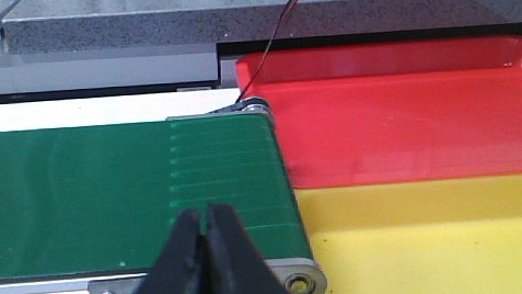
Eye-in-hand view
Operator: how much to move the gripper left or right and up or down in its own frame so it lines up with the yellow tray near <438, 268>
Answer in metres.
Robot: 0.146 metres to the right and 0.147 metres down
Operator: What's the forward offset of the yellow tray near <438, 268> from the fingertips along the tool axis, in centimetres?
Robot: roughly 18.7 centimetres
